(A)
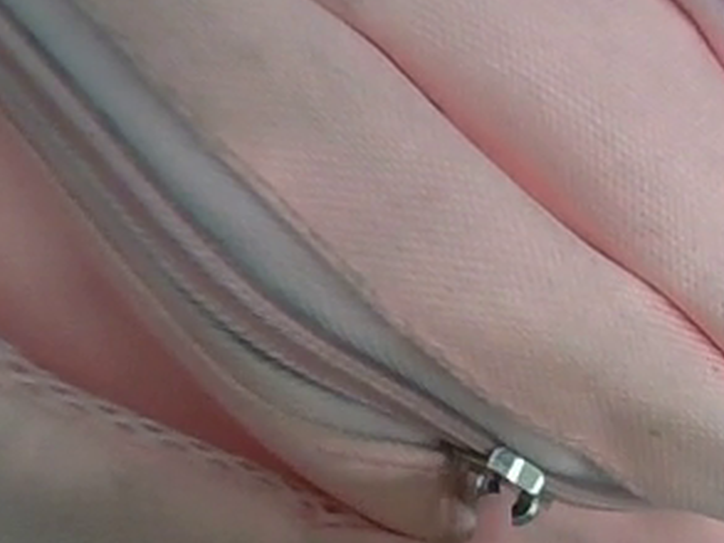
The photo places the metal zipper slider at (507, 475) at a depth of 10 cm.
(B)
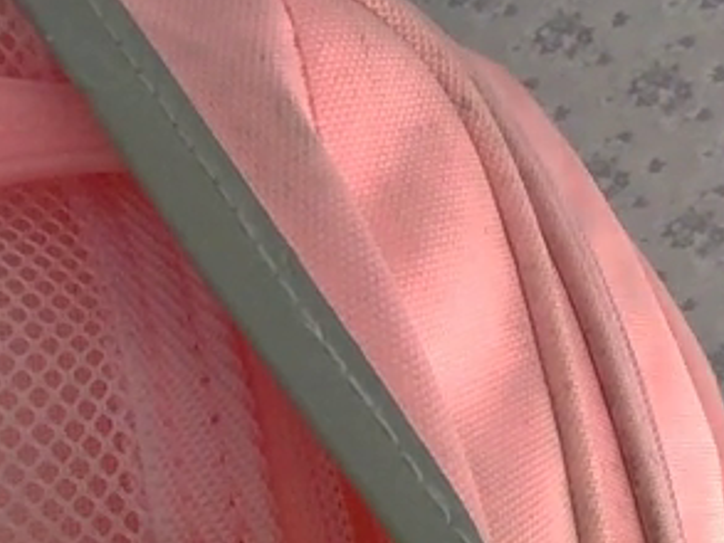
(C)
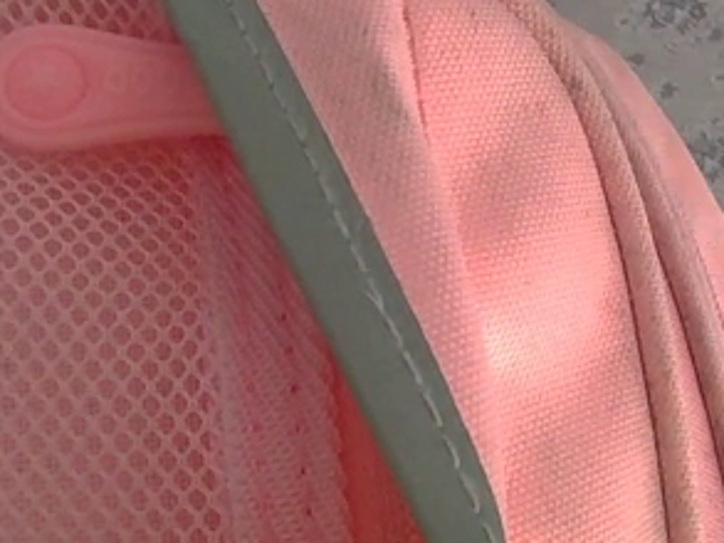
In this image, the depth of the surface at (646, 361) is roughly 13 cm.
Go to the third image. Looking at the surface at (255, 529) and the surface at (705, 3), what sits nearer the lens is the surface at (255, 529).
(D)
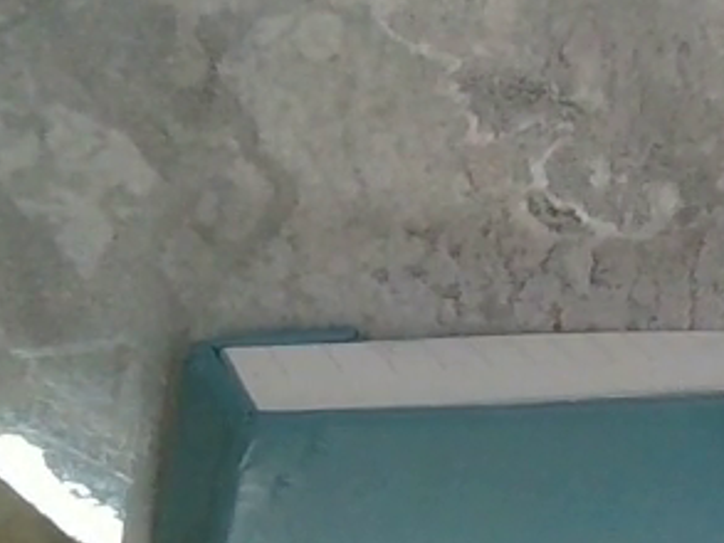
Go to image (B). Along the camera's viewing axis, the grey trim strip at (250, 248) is 9 cm out.
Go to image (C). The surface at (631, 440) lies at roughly 12 cm from the camera.
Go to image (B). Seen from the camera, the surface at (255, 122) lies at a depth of 11 cm.
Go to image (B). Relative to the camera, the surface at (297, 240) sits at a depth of 10 cm.
